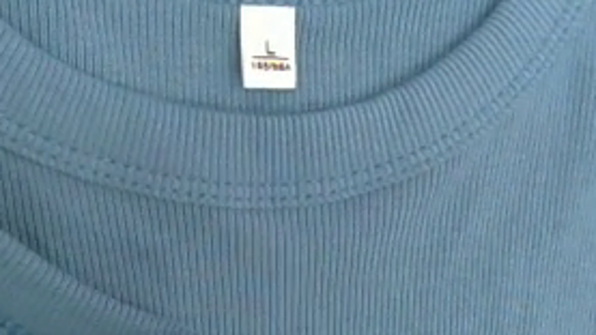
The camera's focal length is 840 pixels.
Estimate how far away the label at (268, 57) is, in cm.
16.4
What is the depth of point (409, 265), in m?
0.192
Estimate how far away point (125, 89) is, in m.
0.160
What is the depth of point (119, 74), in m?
0.161
